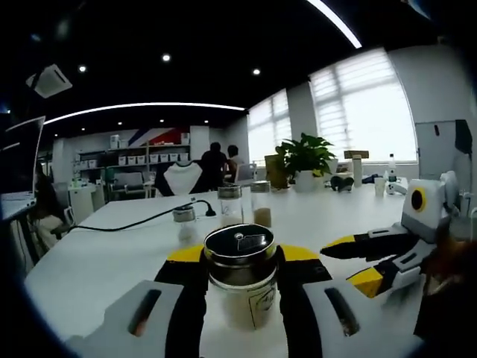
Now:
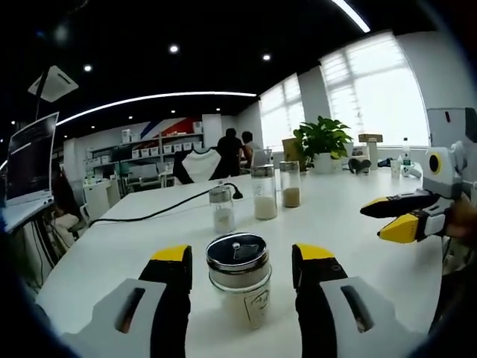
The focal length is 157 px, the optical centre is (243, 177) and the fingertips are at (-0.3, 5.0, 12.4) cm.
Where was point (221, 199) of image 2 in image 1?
[185, 218]
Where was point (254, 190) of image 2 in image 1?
[222, 210]
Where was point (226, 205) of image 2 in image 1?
[190, 224]
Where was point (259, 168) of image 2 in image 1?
[226, 189]
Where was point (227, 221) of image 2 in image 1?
[190, 240]
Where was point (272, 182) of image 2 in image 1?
[239, 203]
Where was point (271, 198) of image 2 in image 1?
[239, 218]
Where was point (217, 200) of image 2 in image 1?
[181, 219]
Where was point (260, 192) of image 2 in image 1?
[227, 212]
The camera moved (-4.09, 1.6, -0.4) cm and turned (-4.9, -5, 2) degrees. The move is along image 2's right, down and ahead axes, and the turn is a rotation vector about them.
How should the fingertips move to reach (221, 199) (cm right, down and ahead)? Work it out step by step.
In image 1: (185, 218)
Lens distortion: too large to triangulate
Depth by eye ≈ 29.4 cm
Right of the camera = (x - centre x) · depth / focal length = (221 - 243) · 29.4 / 157 = -4.1 cm
Down from the camera = (y - centre y) · depth / focal length = (199 - 177) · 29.4 / 157 = 4.1 cm
From the fingertips = (right, down, depth) - fingertips = (-4.1, 4.1, 29.4) - (-0.3, 5.0, 12.4) = (-3.8, -0.9, 17.0) cm
Between the fingers? no
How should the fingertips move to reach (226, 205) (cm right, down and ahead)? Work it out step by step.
In image 1: (190, 224)
Lens distortion: too large to triangulate
Depth by eye ≈ 29.9 cm
Right of the camera = (x - centre x) · depth / focal length = (226 - 243) · 29.9 / 157 = -3.2 cm
Down from the camera = (y - centre y) · depth / focal length = (205 - 177) · 29.9 / 157 = 5.3 cm
From the fingertips = (right, down, depth) - fingertips = (-3.2, 5.3, 29.9) - (-0.3, 5.0, 12.4) = (-2.9, 0.3, 17.5) cm
Between the fingers? no
